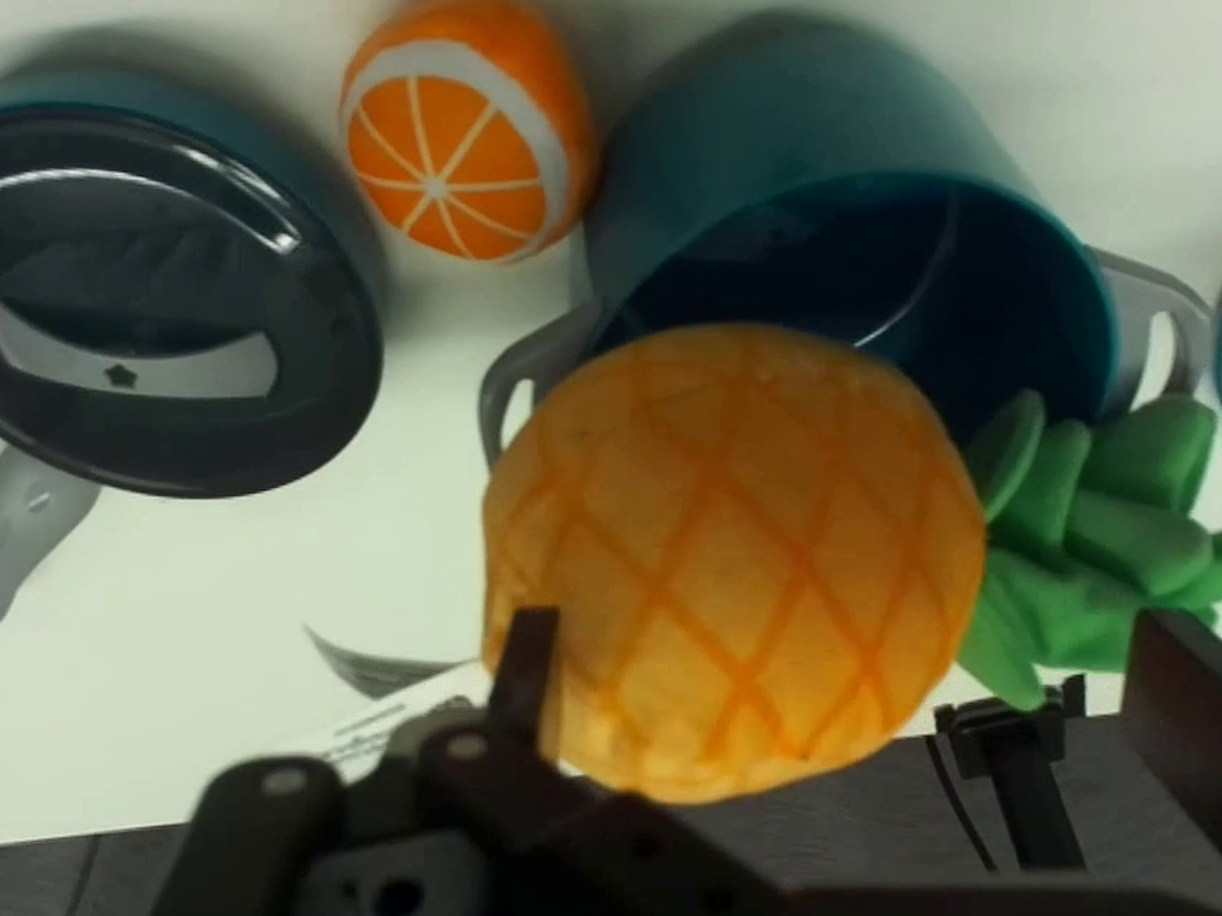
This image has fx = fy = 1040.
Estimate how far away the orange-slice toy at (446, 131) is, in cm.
21.3
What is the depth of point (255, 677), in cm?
39.1
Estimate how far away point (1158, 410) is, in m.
0.205
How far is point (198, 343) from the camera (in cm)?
24.4
